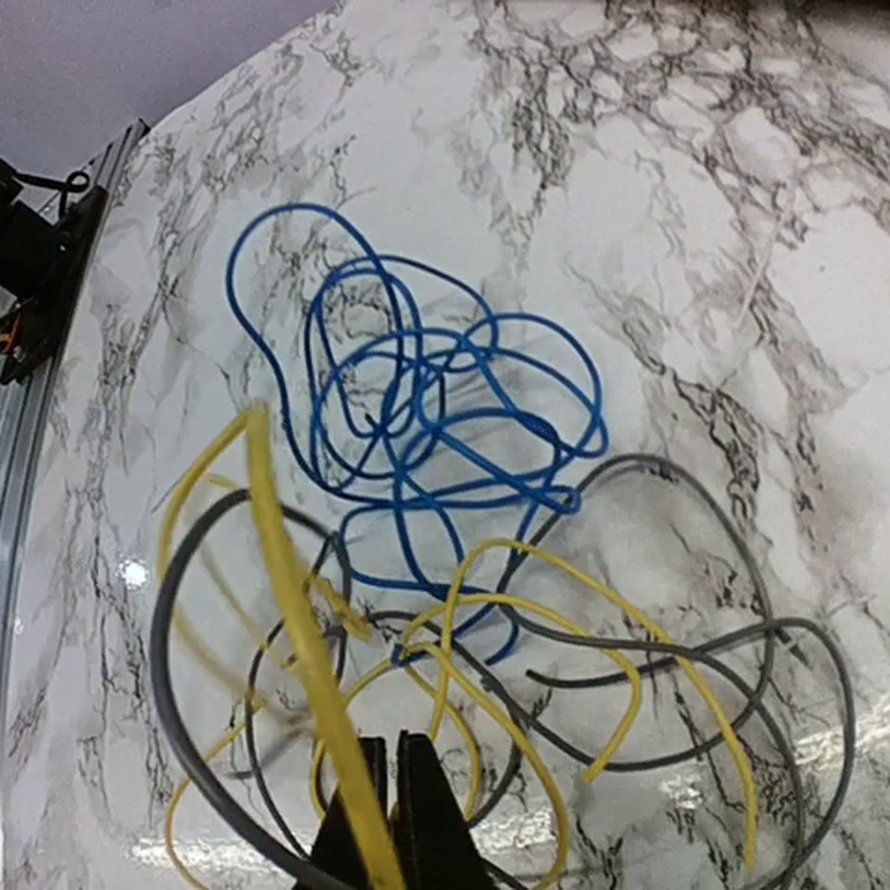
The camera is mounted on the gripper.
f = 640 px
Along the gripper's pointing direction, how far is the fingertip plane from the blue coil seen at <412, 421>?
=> That'd be 11.7 cm.
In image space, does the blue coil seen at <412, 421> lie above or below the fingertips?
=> The blue coil seen at <412, 421> appears above the fingertips in the frame.
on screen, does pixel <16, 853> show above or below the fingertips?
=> Pixel <16, 853> appears below the fingertips in the frame.
